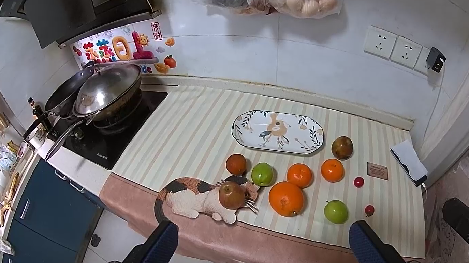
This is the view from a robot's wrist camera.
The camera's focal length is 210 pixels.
<question>If each had a box made to fit it snugly and you swapped their boxes, which would not fit in its new box, the green apple at [335, 211] or the floral oval plate at [260, 130]?</question>
<answer>the floral oval plate</answer>
<question>If the brown apple at [231, 193] and the floral oval plate at [260, 130] were each packed in a box cut exactly to size, which box would the floral oval plate at [260, 130] go into, the smaller box or the bigger box?</question>
<answer>the bigger box</answer>
<question>If the robot turned its wrist camera as little as possible so that the green apple at [335, 211] just slipped out of view, would it turn right or left?</question>
<answer>left</answer>
